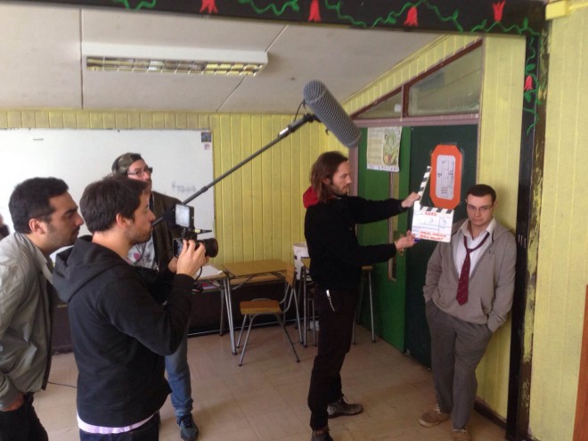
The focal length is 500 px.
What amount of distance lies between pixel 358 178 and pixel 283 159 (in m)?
0.81

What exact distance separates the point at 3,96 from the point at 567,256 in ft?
13.1

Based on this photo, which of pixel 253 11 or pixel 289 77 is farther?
pixel 289 77

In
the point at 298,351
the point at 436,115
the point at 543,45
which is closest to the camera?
the point at 543,45

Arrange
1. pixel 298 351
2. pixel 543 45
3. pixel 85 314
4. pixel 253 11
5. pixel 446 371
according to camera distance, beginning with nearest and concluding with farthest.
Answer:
pixel 85 314
pixel 253 11
pixel 543 45
pixel 446 371
pixel 298 351

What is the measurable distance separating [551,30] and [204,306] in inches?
137

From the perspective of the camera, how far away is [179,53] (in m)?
3.20

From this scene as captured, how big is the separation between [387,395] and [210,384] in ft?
4.19

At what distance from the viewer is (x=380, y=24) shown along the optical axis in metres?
2.16

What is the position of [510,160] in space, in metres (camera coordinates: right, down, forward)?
(1.22, -0.34, 2.80)

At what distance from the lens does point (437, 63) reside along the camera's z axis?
3.40 metres

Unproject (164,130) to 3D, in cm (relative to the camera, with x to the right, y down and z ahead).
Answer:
(-118, -82, 454)

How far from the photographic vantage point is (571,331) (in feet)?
8.16

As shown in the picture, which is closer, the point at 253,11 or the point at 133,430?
the point at 133,430

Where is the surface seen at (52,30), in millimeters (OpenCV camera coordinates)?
(-1365, -1071, 2811)

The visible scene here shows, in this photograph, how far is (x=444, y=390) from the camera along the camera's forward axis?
118 inches

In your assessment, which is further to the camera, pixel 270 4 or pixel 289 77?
pixel 289 77

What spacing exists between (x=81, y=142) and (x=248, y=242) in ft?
5.80

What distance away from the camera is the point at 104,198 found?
60.5 inches

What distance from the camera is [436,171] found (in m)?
3.50

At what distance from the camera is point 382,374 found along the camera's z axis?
12.3 ft

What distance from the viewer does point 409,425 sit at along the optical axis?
3043 millimetres

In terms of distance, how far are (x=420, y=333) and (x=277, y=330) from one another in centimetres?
143
